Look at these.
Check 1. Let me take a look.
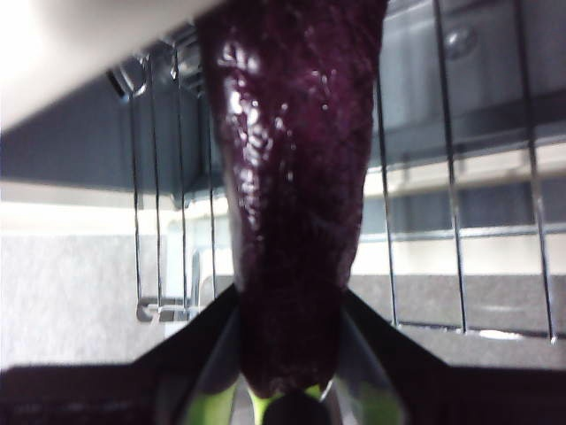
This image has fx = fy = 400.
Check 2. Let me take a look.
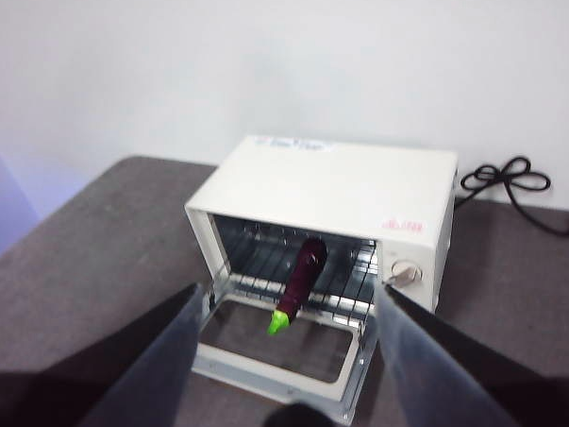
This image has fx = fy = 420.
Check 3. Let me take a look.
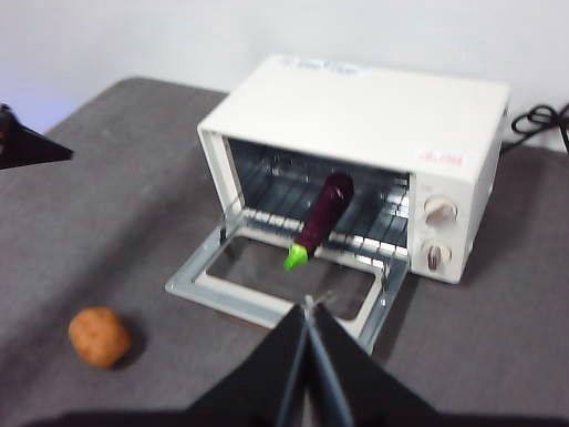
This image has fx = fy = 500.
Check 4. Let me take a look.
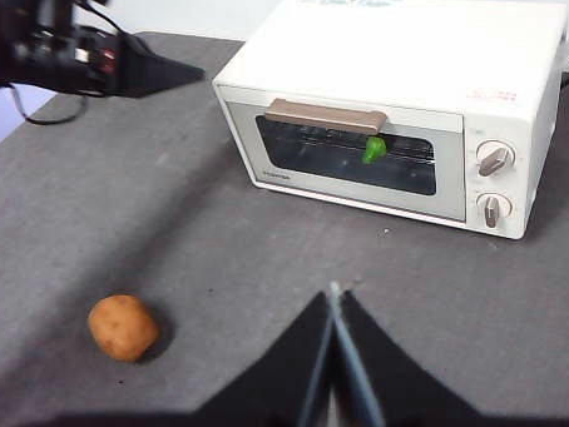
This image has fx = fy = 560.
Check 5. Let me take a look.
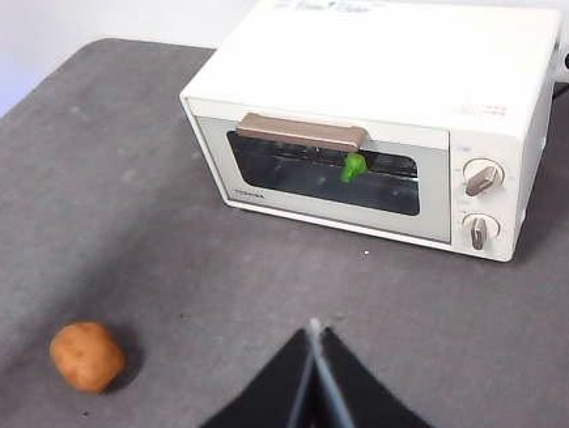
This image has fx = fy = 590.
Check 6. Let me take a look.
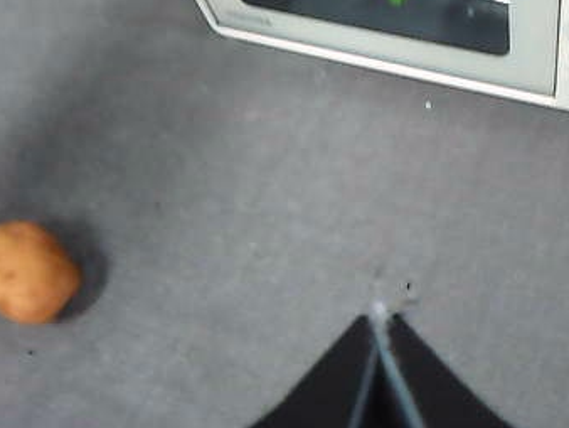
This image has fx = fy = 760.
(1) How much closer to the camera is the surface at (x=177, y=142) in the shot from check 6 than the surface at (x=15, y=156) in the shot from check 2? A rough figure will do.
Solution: 823 mm
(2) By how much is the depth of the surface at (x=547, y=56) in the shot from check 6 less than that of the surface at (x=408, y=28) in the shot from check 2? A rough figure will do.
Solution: 207 mm
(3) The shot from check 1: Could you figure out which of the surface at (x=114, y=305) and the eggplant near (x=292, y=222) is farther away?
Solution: The surface at (x=114, y=305)
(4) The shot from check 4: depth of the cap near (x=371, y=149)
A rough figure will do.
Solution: ~627 mm
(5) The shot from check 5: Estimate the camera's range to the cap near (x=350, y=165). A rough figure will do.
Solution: ~624 mm
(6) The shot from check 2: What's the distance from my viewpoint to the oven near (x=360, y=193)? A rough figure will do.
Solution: ~590 mm
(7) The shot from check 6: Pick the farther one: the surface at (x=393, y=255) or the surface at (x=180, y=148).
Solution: The surface at (x=180, y=148)
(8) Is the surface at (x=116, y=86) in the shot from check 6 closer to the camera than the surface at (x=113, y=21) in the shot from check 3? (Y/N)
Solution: Y
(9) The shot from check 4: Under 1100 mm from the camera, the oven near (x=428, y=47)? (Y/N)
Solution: Y
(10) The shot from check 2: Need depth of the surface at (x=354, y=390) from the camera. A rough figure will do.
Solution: ~562 mm
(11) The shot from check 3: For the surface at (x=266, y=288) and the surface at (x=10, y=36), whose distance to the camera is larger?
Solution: The surface at (x=10, y=36)
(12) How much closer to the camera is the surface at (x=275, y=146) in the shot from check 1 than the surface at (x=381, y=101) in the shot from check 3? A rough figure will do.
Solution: 572 mm
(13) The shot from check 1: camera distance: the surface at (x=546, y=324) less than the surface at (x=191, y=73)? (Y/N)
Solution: Y
